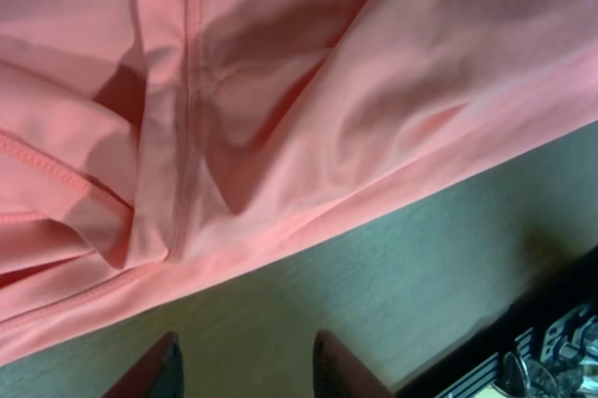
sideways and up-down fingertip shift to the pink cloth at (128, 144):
Left 4.4 centimetres, up 3.3 centimetres.
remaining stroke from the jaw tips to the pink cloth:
6.6 centimetres.
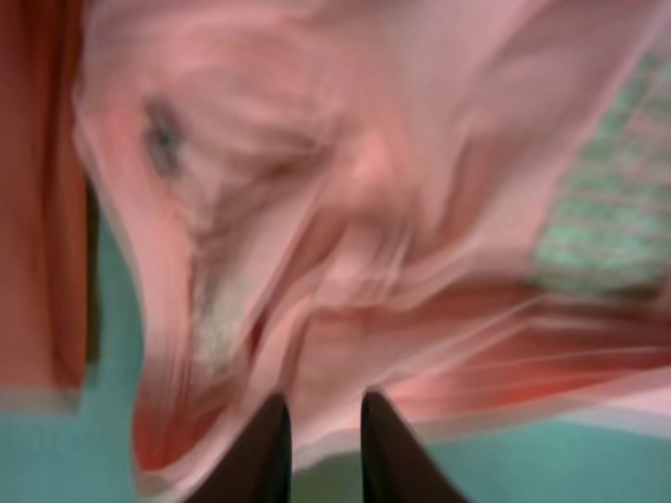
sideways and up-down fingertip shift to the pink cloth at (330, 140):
Right 0.1 centimetres, up 3.5 centimetres.
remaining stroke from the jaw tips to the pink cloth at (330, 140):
10.1 centimetres.
